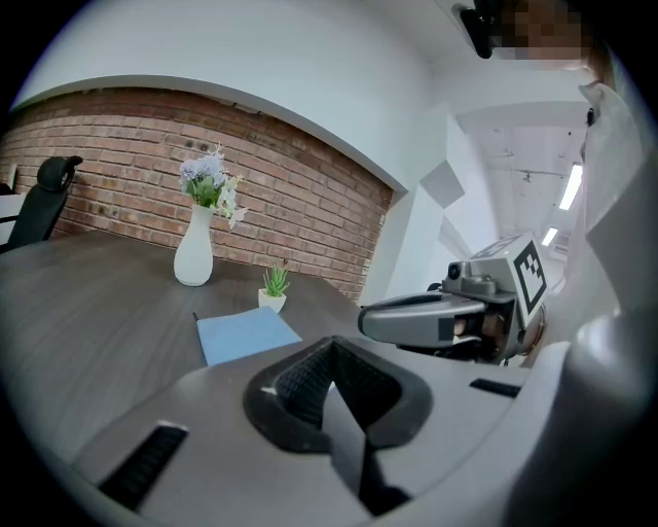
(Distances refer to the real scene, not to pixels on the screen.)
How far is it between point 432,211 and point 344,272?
29.13 inches

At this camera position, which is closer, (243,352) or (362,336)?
(243,352)

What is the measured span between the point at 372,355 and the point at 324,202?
0.79m

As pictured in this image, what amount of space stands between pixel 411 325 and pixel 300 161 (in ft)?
2.62

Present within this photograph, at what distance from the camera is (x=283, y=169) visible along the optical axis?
2.092ft

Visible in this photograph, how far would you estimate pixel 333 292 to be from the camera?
0.67m

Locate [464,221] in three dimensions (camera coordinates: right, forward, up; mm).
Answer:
(1460, 1352, 437)

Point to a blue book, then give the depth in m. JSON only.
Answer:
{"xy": [245, 336], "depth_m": 0.238}

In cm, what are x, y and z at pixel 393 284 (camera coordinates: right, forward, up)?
(38.0, 89.0, -13.7)

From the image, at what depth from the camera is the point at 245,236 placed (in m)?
0.64

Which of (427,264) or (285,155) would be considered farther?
(427,264)

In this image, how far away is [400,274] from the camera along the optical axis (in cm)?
89.8

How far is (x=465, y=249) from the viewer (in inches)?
67.72

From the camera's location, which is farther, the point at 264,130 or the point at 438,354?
the point at 264,130

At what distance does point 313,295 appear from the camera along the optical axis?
560mm

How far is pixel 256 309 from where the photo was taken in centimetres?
33.3

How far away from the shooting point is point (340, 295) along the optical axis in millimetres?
655

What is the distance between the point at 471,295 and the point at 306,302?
0.44m
